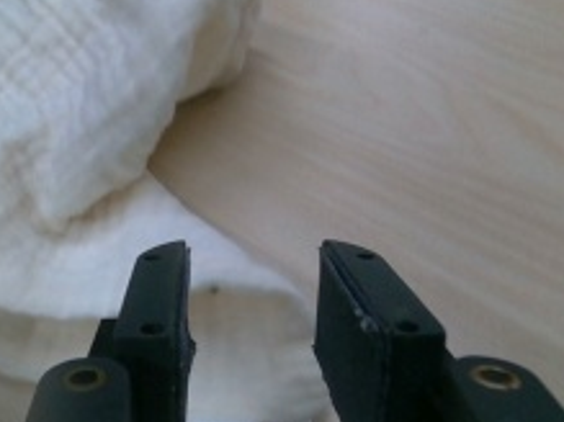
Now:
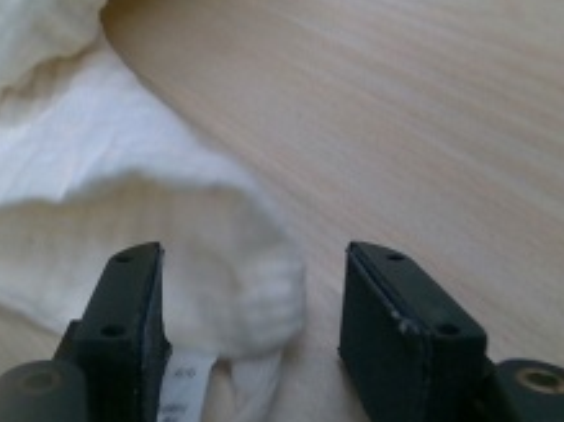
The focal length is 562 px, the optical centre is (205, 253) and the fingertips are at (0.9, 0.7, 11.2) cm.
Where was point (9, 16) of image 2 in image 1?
[82, 168]
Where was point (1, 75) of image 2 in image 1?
[71, 208]
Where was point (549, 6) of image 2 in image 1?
[507, 146]
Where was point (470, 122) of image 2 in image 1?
[446, 242]
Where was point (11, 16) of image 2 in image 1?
[84, 168]
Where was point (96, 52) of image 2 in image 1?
[143, 182]
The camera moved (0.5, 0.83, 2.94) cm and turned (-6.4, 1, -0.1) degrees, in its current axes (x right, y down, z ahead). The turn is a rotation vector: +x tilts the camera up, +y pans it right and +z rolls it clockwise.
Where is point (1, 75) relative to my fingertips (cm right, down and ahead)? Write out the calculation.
Same point in image 1: (71, 208)
Lens distortion: small
With the camera's turn undone = (71, 208) rotated by (6.4, -1, 0.1) degrees = (59, 143)
Shift in y = 143 − 75 = 68 px
Pixels from centre = 143 − 253 = -110 px
Depth = (focal length × move down − pixels from centre × move ahead) / shift = (562 × 0.83 − (-110) × 2.94) / 68 = (466.46 − (-323.4)) / 68 = 789.86 / 68 = 11.6 cm
Right of the camera = (x − centre x) × depth / focal length = (1 − 205) × 11.6 / 562 = -4.2 cm
Down from the camera = (y − centre y) × depth / focal length = (75 − 253) × 11.6 / 562 = -3.7 cm
Offset = (right, down, depth) − fingertips = (-4.2, -3.7, 11.6) − (0.9, 0.7, 11.2) = (-5.1, -4.4, 0.4) cm
If I closed now, would that point be between the fingertips? no
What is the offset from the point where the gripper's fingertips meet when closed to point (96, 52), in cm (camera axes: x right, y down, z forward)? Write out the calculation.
Same point in image 1: (143, 182)
Lens distortion: small
With the camera's turn undone = (143, 182) rotated by (6.4, -1, 0.1) degrees = (132, 117)
Shift in y = 117 − 52 = 65 px
Pixels from centre = 117 − 253 = -136 px
Depth = (focal length × move down − pixels from centre × move ahead) / shift = (562 × 0.83 − (-136) × 2.94) / 65 = (466.46 − (-399.84)) / 65 = 866.3 / 65 = 13.3 cm
Right of the camera = (x − centre x) × depth / focal length = (96 − 205) × 13.3 / 562 = -2.6 cm
Down from the camera = (y − centre y) × depth / focal length = (52 − 253) × 13.3 / 562 = -4.8 cm
Offset = (right, down, depth) − fingertips = (-2.6, -4.8, 13.3) − (0.9, 0.7, 11.2) = (-3.5, -5.5, 2.1) cm
If I closed now, would that point be between the fingertips? no
